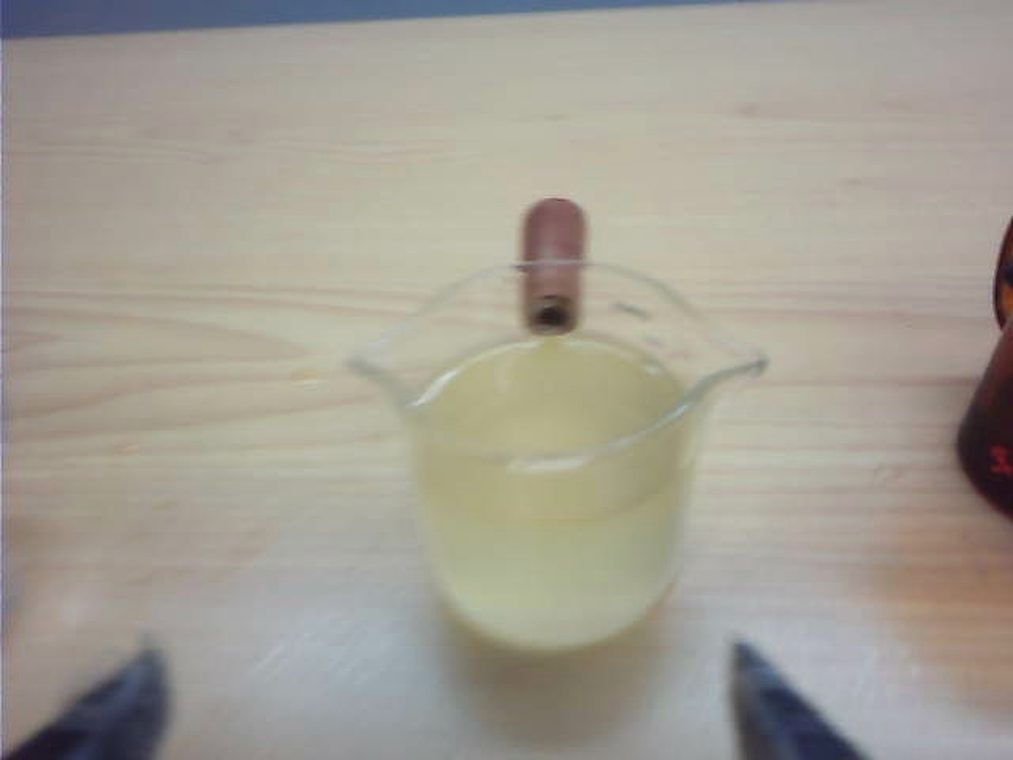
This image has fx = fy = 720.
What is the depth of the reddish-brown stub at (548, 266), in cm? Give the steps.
Real size: about 1.2 cm
Endpoints: (531, 266), (580, 266)
Size in pixels = 580 - 531 = 49 px
Depth = focal length * real size / size in pixels = 720 * 1.2 / 49 = 17.6 cm
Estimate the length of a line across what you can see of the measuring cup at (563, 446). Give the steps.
Real size: about 10.2 cm
Endpoints: (420, 502), (760, 371)
Size in pixels = sqrt((760 - 420)^2 + (502 - 371)^2) = 364 px
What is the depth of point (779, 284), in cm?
24.2
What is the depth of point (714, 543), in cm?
16.4
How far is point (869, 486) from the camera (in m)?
0.174
